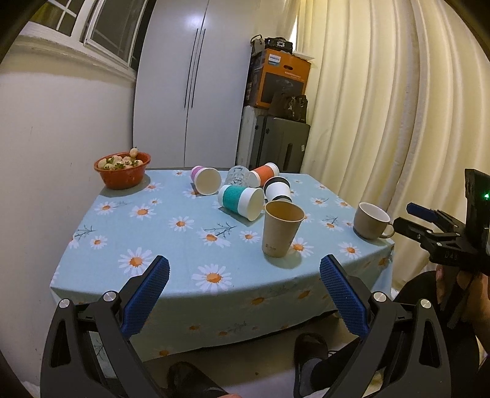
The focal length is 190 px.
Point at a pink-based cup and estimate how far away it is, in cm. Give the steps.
Position in the image: (206, 178)
Opposite edges: (191, 180), (221, 180)
Size in pixels = 221 - 191 = 30 px
Physical size: about 8.1 cm
Depth = focal length * physical size / size in pixels = 190 * 8.1 / 30 = 51.3 cm
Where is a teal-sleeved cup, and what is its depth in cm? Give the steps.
Position in the image: (244, 200)
Opposite edges: (239, 214), (242, 186)
Size in pixels = sqrt((242 - 239)^2 + (214 - 186)^2) = 28 px
Physical size: about 6.2 cm
Depth = focal length * physical size / size in pixels = 190 * 6.2 / 28 = 42.1 cm
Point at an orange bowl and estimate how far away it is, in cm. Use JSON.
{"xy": [123, 178], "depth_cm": 43.2}
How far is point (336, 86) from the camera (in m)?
1.085
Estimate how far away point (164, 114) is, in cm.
142.9
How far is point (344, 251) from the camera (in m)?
0.371
